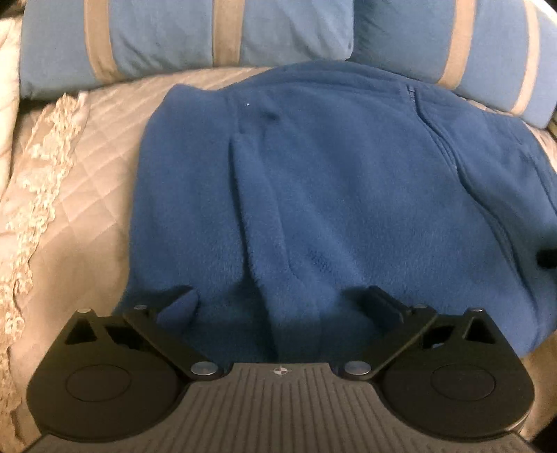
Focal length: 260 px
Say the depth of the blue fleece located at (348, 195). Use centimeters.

16.8 centimeters

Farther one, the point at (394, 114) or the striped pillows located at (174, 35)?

The striped pillows located at (174, 35)

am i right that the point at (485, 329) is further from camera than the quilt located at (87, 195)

No

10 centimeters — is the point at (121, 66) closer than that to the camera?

No

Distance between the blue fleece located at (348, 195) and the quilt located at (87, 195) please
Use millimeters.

250 millimeters

